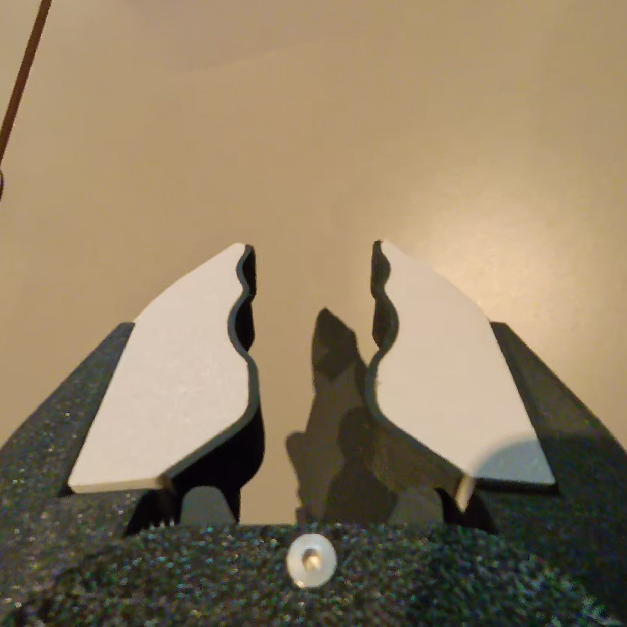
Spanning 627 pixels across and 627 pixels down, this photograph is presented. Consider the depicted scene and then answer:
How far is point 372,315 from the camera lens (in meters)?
0.180

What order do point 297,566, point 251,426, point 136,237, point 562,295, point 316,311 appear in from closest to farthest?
point 297,566 < point 251,426 < point 562,295 < point 316,311 < point 136,237

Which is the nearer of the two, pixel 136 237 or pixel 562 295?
pixel 562 295

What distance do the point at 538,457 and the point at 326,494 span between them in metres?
0.124

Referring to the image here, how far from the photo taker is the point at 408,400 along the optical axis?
0.078 meters

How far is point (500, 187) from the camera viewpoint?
0.164 m

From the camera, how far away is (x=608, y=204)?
146mm

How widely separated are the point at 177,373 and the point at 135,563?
1.40 inches

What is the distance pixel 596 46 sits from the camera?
0.509 feet

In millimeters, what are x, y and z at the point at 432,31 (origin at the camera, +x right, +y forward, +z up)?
(58, 188, 138)

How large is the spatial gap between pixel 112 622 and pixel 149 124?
0.957 feet

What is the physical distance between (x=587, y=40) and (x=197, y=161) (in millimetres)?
203

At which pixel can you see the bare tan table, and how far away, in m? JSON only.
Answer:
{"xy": [462, 86], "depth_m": 0.178}

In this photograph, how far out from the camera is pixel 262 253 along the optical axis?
8.34 inches

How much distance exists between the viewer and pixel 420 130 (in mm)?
183

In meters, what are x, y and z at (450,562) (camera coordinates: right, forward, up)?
(0.017, 0.053, -0.030)

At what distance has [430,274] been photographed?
112mm

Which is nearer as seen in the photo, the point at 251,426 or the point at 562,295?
the point at 251,426
